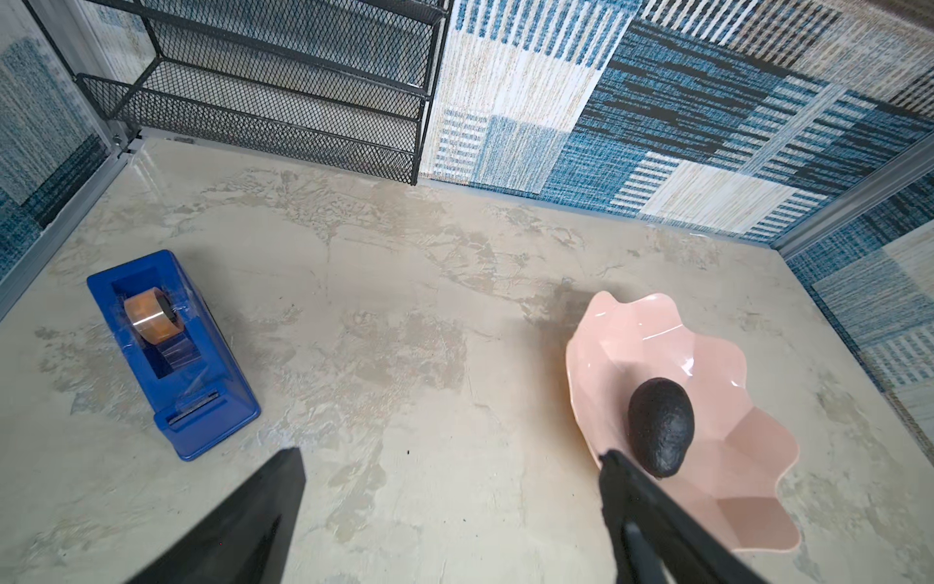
<question>Turning the picture 90 degrees clockwise into portrait, which half would hold the avocado, the top or bottom?</question>
<answer>Bottom.</answer>
<question>If this photo were flipped top-to-bottom, on which side of centre would the pale pink scalloped fruit bowl at (630,343) be: left or right?</question>
<answer>Right.</answer>
<question>Suppose the avocado is slid to the right in the camera's view while the gripper stays still. Relative to the gripper, is the avocado moving toward it or away from it?</question>
<answer>Away from it.</answer>
